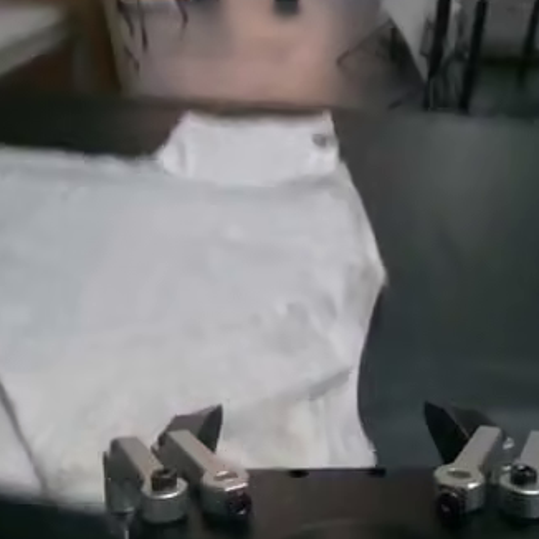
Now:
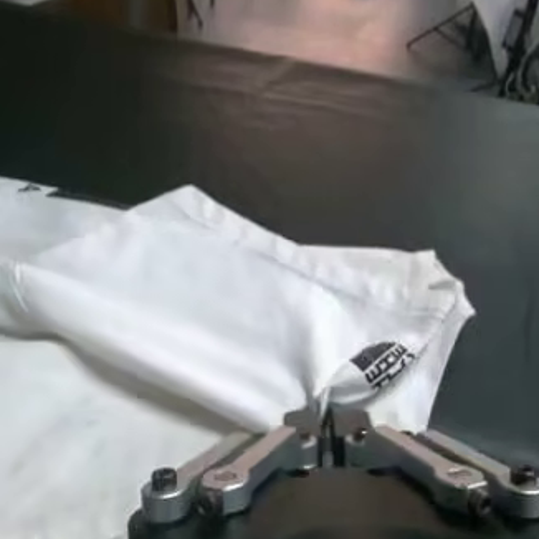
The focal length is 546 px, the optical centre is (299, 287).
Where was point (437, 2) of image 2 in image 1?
[358, 20]
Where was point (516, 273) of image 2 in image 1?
[417, 243]
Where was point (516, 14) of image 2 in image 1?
[428, 24]
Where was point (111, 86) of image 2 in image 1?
[84, 143]
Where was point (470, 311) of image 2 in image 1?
[383, 272]
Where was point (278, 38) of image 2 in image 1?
[213, 71]
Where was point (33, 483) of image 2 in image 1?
[96, 420]
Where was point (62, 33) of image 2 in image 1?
[31, 103]
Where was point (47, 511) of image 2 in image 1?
[110, 434]
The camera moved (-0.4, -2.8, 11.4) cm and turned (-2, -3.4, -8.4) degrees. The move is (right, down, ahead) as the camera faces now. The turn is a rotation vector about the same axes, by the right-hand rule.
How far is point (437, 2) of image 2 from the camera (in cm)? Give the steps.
Same point in image 1: (358, 20)
Lens distortion: small
With the camera's turn undone = (358, 20) rotated by (2, 3.4, 8.4) degrees = (433, 7)
Shift in y = 7 - 2 = 5 px, too small to triangulate
Estimated depth ≈ 398.2 cm
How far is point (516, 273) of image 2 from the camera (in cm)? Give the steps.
Same point in image 1: (417, 243)
Lens distortion: small
With the camera's turn undone = (417, 243) rotated by (2, 3.4, 8.4) degrees = (458, 243)
Shift in x = 458 - 516 = -58 px
Pixels from centre = 458 - 299 = 159 px
Depth = (focal length * move right - pixels from centre * move ahead) / shift = (546 * (-0.4) - 159 * 11.4) / (-58) = (-218.4 - 1812.6) / (-58) = -2031 / (-58) = 35.0 cm
